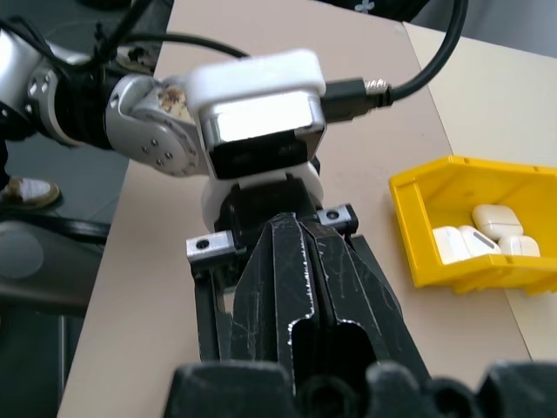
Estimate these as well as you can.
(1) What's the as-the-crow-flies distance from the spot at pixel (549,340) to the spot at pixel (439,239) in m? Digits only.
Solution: 0.138
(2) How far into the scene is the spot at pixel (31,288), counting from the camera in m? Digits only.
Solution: 0.390
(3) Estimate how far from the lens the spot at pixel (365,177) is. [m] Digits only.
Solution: 0.378
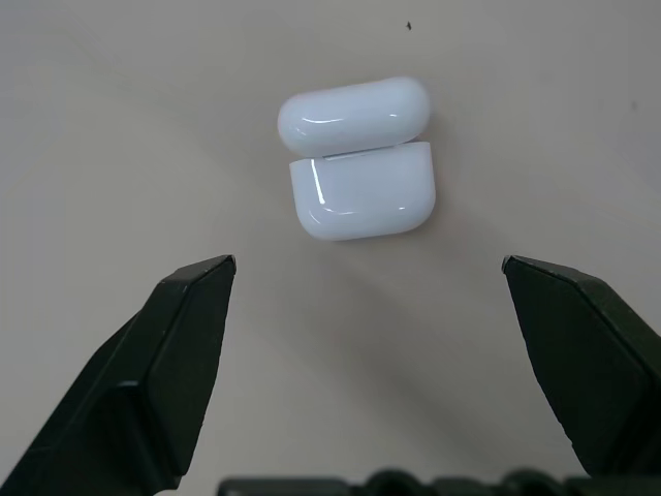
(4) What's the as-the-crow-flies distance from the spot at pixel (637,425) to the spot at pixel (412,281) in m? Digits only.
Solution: 0.081
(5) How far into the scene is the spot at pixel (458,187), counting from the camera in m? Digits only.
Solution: 0.137
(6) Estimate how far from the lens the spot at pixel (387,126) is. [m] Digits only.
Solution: 0.122
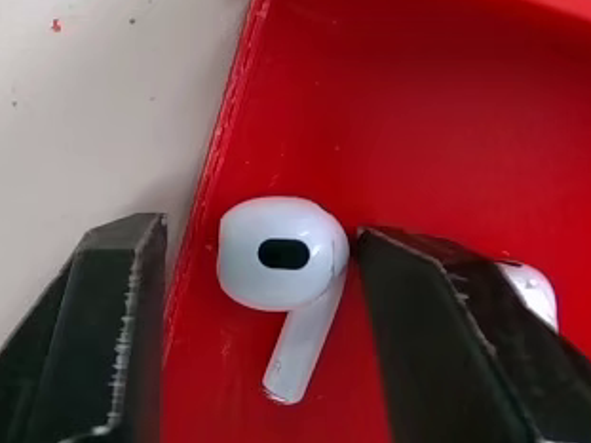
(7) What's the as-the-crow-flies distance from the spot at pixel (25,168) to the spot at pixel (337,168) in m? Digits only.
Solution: 0.043
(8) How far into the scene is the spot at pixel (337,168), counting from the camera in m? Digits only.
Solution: 0.103
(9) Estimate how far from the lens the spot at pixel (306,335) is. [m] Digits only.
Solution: 0.106
